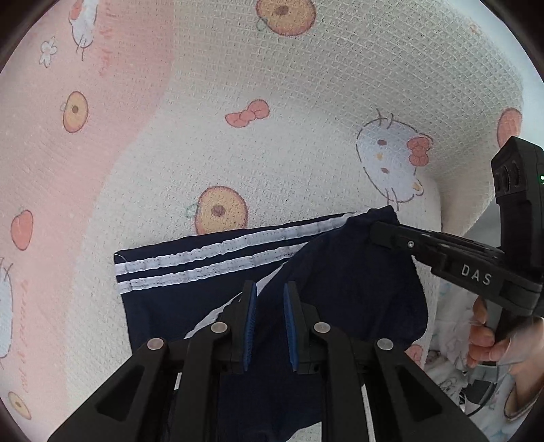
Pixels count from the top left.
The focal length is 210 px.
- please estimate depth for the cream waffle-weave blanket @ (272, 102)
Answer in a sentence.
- From the look of it, the cream waffle-weave blanket @ (272, 102) is 23.2 centimetres from the camera.
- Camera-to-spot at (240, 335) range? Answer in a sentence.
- The z-distance from the camera to the spot at (240, 335) is 7.8 centimetres.
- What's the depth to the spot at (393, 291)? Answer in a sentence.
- The distance between the lens and the spot at (393, 291) is 17.0 centimetres.
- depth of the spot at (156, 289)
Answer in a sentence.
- Along the camera's viewing axis, the spot at (156, 289) is 16.0 centimetres out.
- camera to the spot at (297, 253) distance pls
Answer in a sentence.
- The range from the camera to the spot at (297, 253) is 17.4 centimetres.
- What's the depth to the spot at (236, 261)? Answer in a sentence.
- The distance between the lens and the spot at (236, 261) is 17.4 centimetres.
